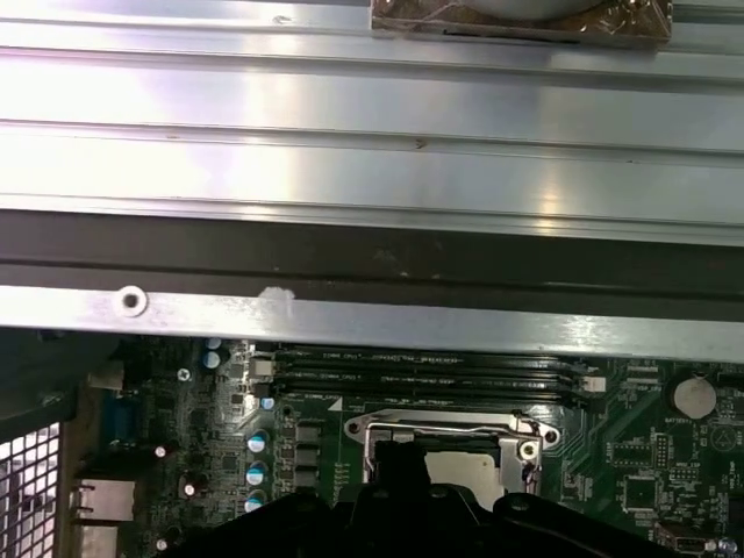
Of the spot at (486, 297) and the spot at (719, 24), the spot at (719, 24) is lower.
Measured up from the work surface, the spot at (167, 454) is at 4.2 centimeters.
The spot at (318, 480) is 3.7 centimeters above the work surface.
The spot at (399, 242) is 18.1 centimeters above the work surface.
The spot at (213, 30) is 0.0 centimeters above the work surface.
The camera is 25.2 centimeters above the work surface.
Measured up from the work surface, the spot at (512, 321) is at 18.0 centimeters.
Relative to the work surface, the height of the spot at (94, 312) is 18.0 centimeters.
